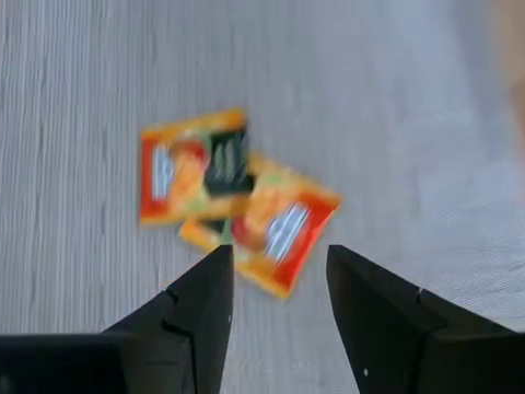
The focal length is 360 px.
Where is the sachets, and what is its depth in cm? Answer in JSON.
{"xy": [232, 201], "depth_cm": 21.3}
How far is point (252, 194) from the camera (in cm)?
21.1
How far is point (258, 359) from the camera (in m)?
0.198
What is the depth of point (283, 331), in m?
0.197
